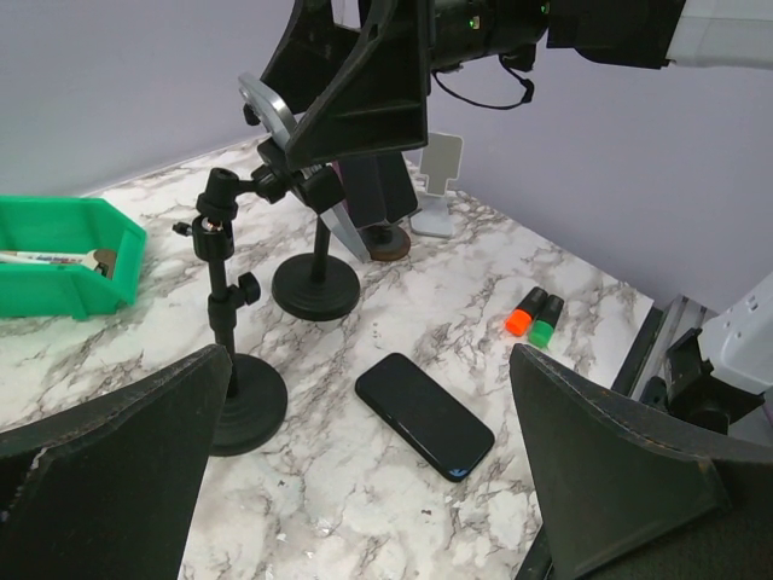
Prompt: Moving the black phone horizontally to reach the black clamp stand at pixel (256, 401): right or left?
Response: left

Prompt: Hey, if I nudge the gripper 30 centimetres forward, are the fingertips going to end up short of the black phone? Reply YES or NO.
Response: NO.

